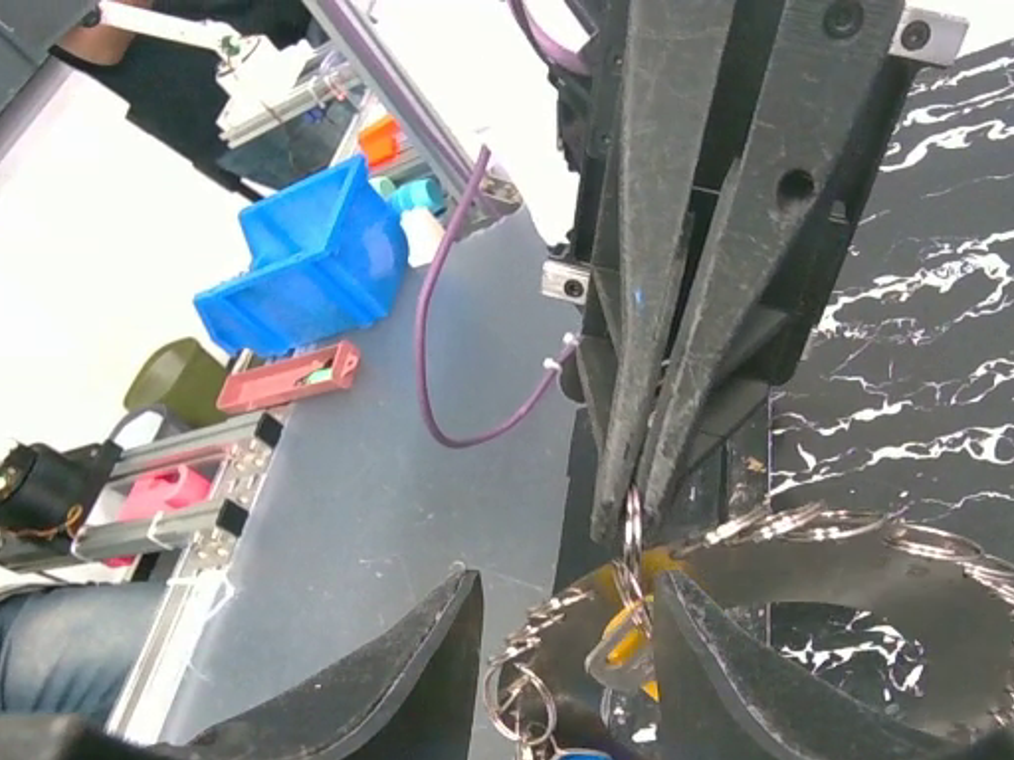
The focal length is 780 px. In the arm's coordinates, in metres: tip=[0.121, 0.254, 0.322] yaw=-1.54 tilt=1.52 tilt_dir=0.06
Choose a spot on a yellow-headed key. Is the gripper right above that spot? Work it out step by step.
Yellow-headed key: pixel (628, 638)
Spot straight below the gripper: (625, 641)
Offset right in the picture ≈ 0.000 m
Offset up in the picture ≈ 0.001 m
Picture right, in the arm's axes = (cos(yaw), sin(yaw)) = (cos(-1.54), sin(-1.54)) = (0.031, -1.000)
Picture up, in the arm's axes = (-sin(yaw), cos(yaw)) = (1.000, 0.031)
Move = offset right × picture right + offset up × picture up = 0.000 × (0.031, -1.000) + 0.001 × (1.000, 0.031) = (0.001, 0.000) m
Target = tip + move = (0.121, 0.254) + (0.001, 0.000) = (0.122, 0.254) m
Distance to move = √(0.001² + 0.000²) = 0.001 m
Lined up (within 0.02 m)? 0.001 < 0.02, so yes
